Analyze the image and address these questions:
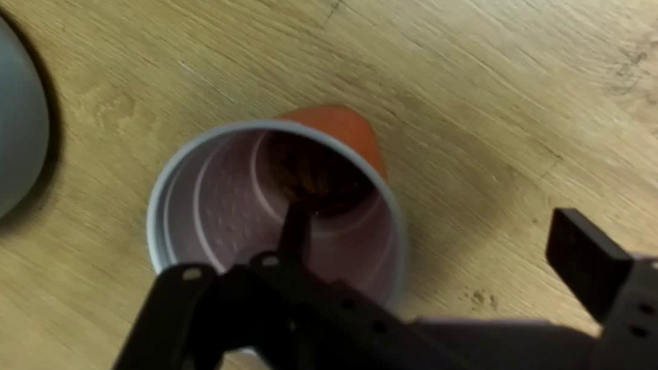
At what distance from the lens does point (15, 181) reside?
10.53 inches

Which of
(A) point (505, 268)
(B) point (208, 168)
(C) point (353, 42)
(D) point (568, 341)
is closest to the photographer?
(D) point (568, 341)

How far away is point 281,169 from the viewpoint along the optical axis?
26.3 centimetres

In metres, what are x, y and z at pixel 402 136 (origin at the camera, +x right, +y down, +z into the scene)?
(0.043, -0.028, 0.259)

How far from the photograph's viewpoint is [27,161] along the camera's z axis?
0.270 m

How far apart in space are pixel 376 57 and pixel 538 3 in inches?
3.36

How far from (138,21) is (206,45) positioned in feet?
0.140

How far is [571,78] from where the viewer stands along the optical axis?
233mm

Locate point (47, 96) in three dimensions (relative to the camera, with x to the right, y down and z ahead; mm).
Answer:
(-180, -57, 288)

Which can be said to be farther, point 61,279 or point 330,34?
point 61,279

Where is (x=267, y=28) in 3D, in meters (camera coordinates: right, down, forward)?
(-0.034, -0.088, 0.251)

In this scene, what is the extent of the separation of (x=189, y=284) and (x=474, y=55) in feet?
0.644

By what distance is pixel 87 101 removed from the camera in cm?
28.5

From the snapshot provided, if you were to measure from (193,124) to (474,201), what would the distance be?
0.178m

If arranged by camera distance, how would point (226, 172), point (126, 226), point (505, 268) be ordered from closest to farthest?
point (226, 172) < point (505, 268) < point (126, 226)

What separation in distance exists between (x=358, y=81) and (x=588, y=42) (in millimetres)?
120

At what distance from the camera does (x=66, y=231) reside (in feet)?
1.062

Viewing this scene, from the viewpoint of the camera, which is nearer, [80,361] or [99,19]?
[99,19]

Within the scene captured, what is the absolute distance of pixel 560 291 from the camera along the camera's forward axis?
0.275 m

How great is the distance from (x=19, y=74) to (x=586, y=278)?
29.5 centimetres

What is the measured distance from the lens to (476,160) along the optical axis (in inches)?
10.09

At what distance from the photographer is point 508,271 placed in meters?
0.276

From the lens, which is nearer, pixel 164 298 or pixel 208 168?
pixel 164 298
